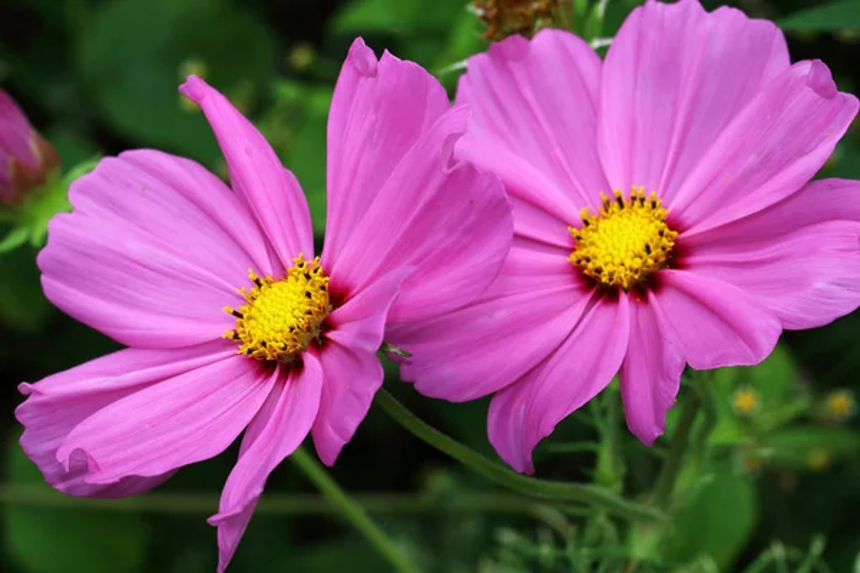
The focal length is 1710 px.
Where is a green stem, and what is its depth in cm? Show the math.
Location: (513, 476)
Edge pixels: (376, 401), (657, 519)
Span in the image = sqrt((657 - 376)^2 + (519 - 401)^2) = 305 px
Actual span: about 4.6 cm
Distance = focal length * actual span / span in the image = 1710 * 4.6 / 305 = 25.8 cm
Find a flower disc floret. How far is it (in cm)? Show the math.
Location: (624, 239)
Edge pixels: (579, 268), (667, 212)
Span in the image = sqrt((667 - 579)^2 + (268 - 212)^2) = 104 px
Actual span: about 1.6 cm
Distance = focal length * actual span / span in the image = 1710 * 1.6 / 104 = 26.3 cm
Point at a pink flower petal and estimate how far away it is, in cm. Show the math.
Location: (371, 133)
Edge pixels: (323, 265), (397, 59)
Span in the image = sqrt((397 - 323)^2 + (265 - 59)^2) = 219 px
Actual span: about 3.2 cm
Distance = focal length * actual span / span in the image = 1710 * 3.2 / 219 = 25.0 cm
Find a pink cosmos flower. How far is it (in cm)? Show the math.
Location: (270, 311)
Edge pixels: (33, 457), (463, 126)
Span in the image = sqrt((463 - 33)^2 + (457 - 126)^2) = 543 px
Actual span: about 8.2 cm
Distance = focal length * actual span / span in the image = 1710 * 8.2 / 543 = 25.8 cm
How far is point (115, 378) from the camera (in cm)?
25.9
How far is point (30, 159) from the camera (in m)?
0.330
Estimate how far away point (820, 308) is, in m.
0.238
